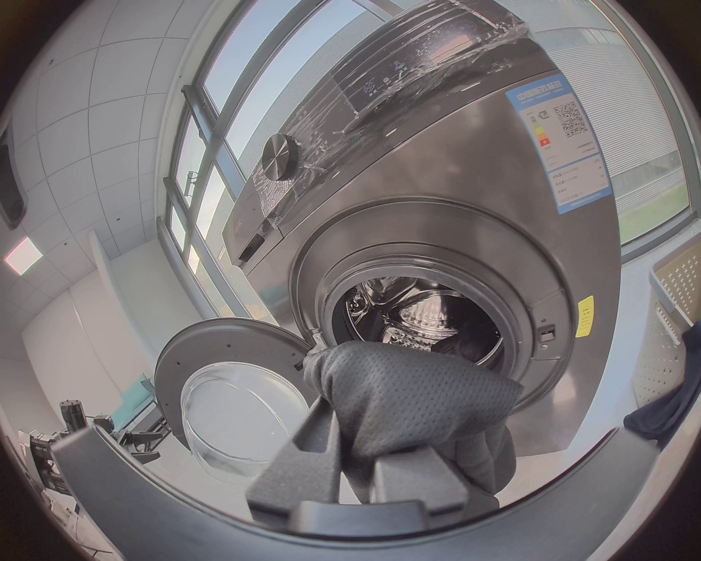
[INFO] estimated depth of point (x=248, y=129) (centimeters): 109.3
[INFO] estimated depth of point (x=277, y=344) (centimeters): 34.5
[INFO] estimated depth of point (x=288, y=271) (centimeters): 31.7
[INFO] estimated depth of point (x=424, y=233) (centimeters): 18.8
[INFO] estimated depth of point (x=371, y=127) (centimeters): 14.5
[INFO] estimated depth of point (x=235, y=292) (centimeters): 248.7
